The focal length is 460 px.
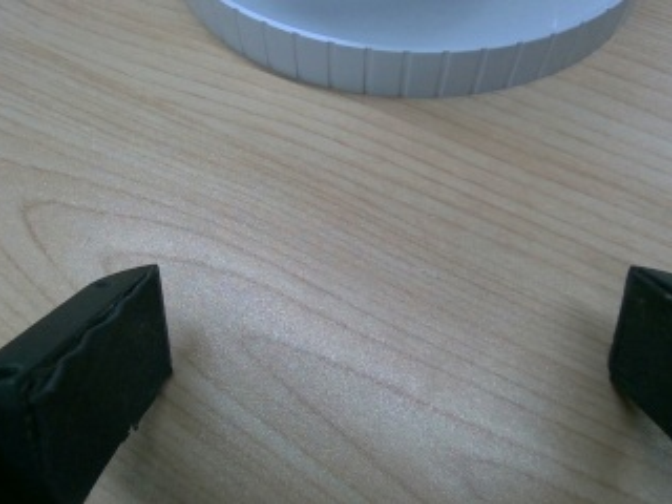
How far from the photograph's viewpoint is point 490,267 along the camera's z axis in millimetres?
104

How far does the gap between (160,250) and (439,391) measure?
0.232ft

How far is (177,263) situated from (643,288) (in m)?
0.094

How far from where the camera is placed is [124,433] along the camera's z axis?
0.070 metres

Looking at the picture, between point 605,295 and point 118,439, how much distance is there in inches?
3.93

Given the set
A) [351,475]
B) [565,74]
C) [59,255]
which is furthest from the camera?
[565,74]

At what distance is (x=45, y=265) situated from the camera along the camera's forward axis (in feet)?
0.354

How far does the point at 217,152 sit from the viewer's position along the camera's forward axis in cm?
12.2

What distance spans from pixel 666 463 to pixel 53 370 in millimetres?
105

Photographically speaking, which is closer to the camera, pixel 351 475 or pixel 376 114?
pixel 351 475

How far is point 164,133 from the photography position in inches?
4.93

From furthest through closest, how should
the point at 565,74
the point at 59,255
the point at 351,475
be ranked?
the point at 565,74, the point at 59,255, the point at 351,475

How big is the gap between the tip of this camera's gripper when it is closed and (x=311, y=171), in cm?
3.3

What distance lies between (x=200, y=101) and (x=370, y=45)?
0.164 ft

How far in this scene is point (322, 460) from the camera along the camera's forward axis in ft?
0.286

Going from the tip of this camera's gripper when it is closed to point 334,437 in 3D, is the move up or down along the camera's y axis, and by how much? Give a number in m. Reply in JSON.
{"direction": "down", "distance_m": 0.030}

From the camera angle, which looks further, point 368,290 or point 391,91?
point 391,91

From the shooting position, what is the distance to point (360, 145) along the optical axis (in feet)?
0.398

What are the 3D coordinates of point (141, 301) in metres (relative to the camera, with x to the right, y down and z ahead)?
(-0.031, 0.008, 0.074)

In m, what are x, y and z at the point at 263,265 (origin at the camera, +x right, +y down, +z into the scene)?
(-0.017, 0.003, 0.106)

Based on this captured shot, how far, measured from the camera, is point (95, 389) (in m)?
0.063

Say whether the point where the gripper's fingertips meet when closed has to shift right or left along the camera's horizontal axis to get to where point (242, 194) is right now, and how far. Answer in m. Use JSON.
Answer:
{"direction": "left", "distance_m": 0.035}

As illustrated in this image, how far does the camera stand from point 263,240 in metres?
0.109

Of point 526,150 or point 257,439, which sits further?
point 526,150

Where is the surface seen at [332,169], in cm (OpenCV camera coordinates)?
(-0.1, -2.1, 11.8)

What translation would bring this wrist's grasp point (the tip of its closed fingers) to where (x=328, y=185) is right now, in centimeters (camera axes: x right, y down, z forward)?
(-1.4, -2.3, 0.4)

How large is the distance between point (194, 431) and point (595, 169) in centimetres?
11.4
